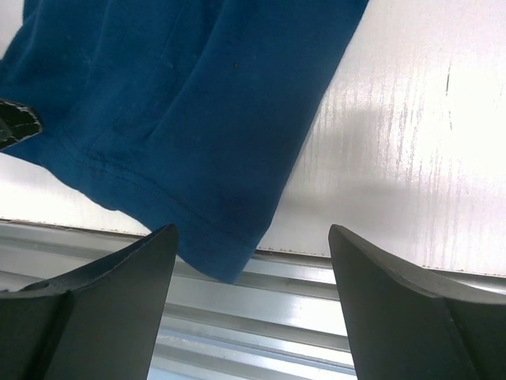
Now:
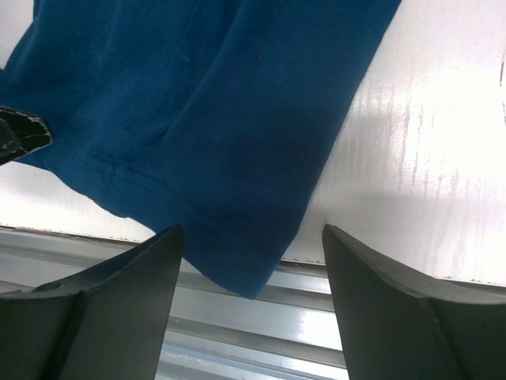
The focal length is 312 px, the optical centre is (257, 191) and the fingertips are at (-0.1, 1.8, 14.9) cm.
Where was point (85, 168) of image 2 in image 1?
[77, 165]
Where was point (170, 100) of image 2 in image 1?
[155, 103]
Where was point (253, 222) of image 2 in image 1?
[231, 215]
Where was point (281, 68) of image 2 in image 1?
[256, 75]
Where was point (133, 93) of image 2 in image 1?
[120, 95]
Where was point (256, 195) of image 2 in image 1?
[234, 191]
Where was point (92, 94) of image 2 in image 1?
[83, 96]
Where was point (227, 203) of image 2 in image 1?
[207, 197]
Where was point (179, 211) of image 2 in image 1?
[164, 205]
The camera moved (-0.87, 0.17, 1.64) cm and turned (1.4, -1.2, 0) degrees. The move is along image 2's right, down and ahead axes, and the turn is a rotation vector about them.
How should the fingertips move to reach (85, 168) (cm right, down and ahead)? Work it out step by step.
Same point in image 1: (77, 165)
Lens distortion: small
Without the rotation = (77, 165) rotated by (-1.4, 1.2, 0) degrees = (86, 173)
Parallax in y = 173 − 168 = 5 px, too small to triangulate
Depth by eye ≈ 17.0 cm
Right of the camera = (x − centre x) × depth ÷ focal length = (85 − 257) × 17.0 ÷ 312 = -9.4 cm
Down from the camera = (y − centre y) × depth ÷ focal length = (168 − 191) × 17.0 ÷ 312 = -1.3 cm
Offset = (right, down, depth) − fingertips = (-9.4, -1.3, 17.0) − (-0.1, 1.8, 14.9) = (-9.3, -3.1, 2.1) cm
Between the fingers? no
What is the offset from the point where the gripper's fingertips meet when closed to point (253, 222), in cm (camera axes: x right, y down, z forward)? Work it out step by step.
Same point in image 1: (231, 215)
Lens distortion: small
Without the rotation = (231, 215) rotated by (-1.4, 1.2, 0) degrees = (238, 223)
Parallax in x = 238 − 253 = -15 px
Pixels from centre = 238 − 257 = -19 px
Depth = (focal length × move right − pixels from centre × move ahead) ÷ parallax = (312 × (-0.87) − (-19) × 1.64) ÷ (-15) = (-271.44 − (-31.16)) ÷ (-15) = -240.28 ÷ (-15) = 16.0 cm
Right of the camera = (x − centre x) × depth ÷ focal length = (253 − 257) × 16.0 ÷ 312 = -0.2 cm
Down from the camera = (y − centre y) × depth ÷ focal length = (222 − 191) × 16.0 ÷ 312 = 1.6 cm
Offset = (right, down, depth) − fingertips = (-0.2, 1.6, 16.0) − (-0.1, 1.8, 14.9) = (-0.1, -0.2, 1.1) cm
Between the fingers? maybe
